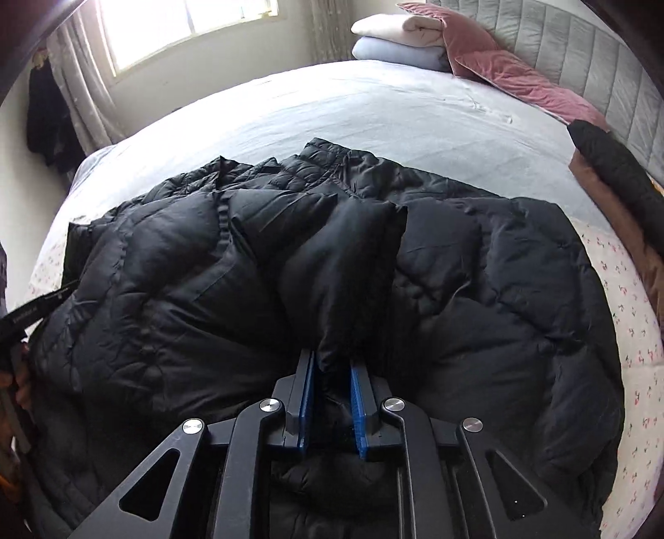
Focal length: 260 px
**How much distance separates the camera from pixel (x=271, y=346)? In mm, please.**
119 millimetres.

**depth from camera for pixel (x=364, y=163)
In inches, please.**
8.9 inches.

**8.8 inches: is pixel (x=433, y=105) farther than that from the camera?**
Yes.

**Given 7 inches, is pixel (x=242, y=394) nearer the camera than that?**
Yes.

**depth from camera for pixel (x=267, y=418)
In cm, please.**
6.7 centimetres.

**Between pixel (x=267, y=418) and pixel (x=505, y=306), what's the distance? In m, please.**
0.127 metres.

